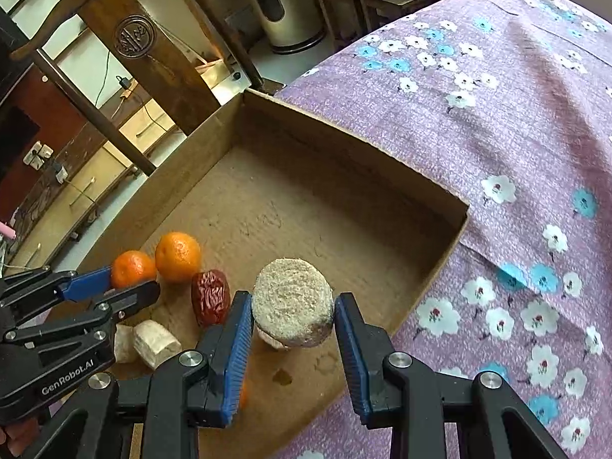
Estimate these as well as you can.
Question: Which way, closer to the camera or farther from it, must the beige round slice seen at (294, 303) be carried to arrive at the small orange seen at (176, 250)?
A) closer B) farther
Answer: B) farther

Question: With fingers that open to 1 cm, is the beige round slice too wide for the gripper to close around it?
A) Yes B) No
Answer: A) Yes

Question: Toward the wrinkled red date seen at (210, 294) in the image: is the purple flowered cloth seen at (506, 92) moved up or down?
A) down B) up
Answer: A) down

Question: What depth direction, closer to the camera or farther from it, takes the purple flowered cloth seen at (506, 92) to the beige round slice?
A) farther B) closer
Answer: B) closer

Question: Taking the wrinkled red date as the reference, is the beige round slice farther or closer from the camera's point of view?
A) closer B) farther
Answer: A) closer

